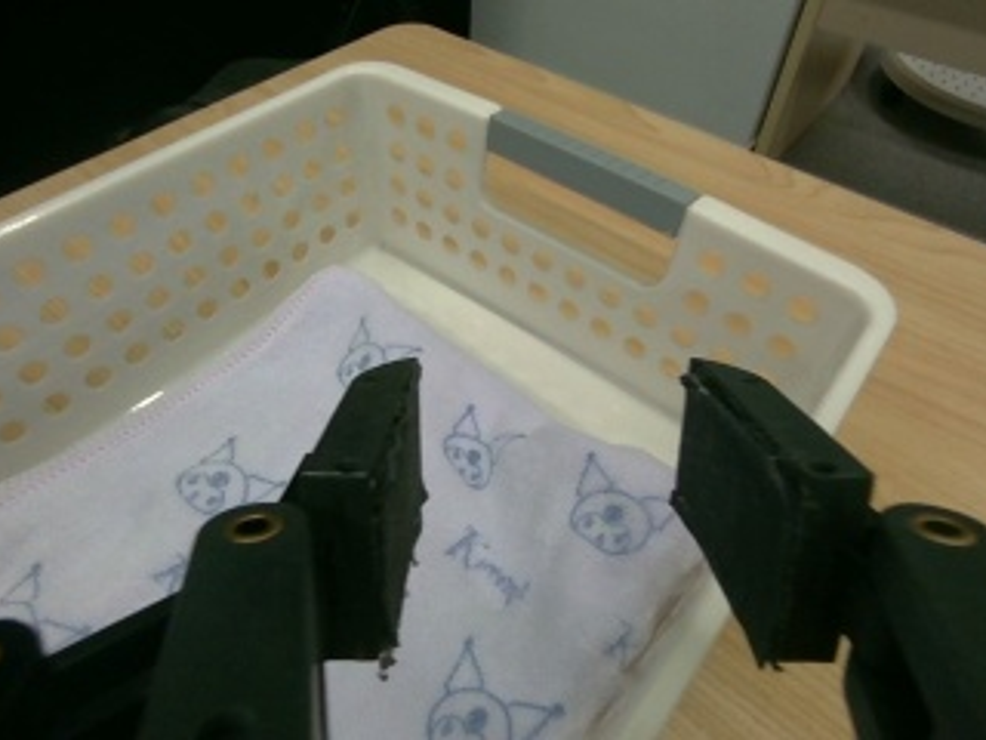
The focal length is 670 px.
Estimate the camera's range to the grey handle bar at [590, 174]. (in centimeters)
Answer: 21.9 centimeters.
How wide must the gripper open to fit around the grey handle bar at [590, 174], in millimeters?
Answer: 16 millimeters.
